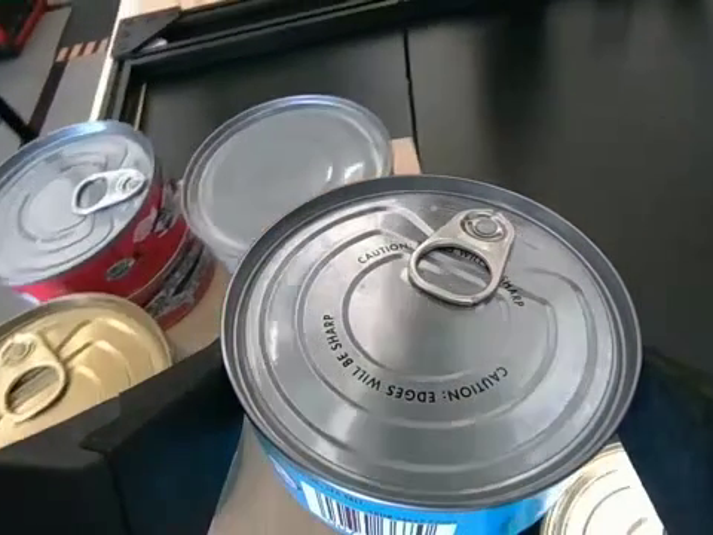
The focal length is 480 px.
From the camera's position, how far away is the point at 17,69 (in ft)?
7.134

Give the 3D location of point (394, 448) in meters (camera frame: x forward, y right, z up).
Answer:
(0.080, 0.006, -0.030)

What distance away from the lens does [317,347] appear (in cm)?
9.2

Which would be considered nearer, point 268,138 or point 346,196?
point 346,196

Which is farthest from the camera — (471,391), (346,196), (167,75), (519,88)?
(167,75)

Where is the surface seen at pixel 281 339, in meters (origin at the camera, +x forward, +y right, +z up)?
(0.093, -0.014, -0.014)

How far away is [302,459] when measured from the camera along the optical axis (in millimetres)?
79

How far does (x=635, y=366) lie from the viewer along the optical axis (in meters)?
0.085

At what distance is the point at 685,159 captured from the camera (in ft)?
0.938

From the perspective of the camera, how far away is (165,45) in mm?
441

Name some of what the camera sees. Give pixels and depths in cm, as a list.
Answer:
- gold-lidded tin [25,388]: 16.8 cm
- silver-lidded tin [434,342]: 9.1 cm
- plain silver lid [282,156]: 20.1 cm
- red-labelled tin [61,201]: 21.2 cm

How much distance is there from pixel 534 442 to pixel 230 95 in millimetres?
386

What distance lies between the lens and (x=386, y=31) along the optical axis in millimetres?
409

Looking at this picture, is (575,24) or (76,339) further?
(575,24)

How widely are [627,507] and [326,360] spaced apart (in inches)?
5.77

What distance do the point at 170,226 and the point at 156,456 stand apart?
0.168 meters

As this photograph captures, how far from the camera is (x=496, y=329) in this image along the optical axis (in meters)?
0.092

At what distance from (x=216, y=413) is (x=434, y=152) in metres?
0.271
